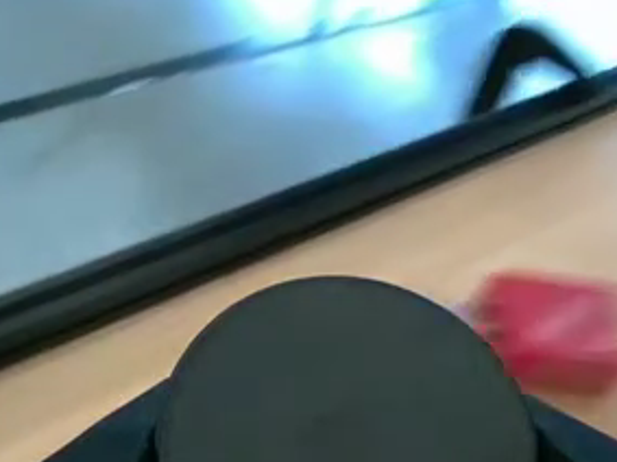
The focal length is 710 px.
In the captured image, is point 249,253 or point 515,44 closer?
point 249,253

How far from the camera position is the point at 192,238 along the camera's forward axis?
307 millimetres

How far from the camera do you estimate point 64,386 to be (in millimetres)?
263

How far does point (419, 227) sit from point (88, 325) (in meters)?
0.17

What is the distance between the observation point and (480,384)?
8.5 centimetres

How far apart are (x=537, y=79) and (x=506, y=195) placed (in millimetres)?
110

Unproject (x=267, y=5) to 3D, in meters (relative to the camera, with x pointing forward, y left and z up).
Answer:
(2.263, 0.135, 0.700)

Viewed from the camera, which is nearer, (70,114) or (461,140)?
(461,140)

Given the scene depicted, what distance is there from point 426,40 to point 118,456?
7.611ft

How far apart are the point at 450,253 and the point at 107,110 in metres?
1.53

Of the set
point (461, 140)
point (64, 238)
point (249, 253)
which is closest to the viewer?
point (249, 253)

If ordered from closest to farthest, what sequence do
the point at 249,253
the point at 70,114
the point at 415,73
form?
the point at 249,253
the point at 70,114
the point at 415,73

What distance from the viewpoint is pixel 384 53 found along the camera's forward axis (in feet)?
7.15

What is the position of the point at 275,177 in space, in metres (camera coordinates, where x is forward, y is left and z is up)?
(1.677, 0.080, 0.122)

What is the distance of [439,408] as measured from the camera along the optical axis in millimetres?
83

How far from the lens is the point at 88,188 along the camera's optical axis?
153.9 cm

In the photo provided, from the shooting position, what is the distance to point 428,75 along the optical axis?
6.991 feet

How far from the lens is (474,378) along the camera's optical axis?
0.09 m

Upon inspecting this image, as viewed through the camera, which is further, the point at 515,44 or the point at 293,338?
the point at 515,44

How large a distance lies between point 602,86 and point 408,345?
41.5cm

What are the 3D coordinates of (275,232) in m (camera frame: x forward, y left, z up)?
(0.329, 0.016, -0.001)

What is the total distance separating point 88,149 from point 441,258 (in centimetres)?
142.1

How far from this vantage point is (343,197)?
1.150ft
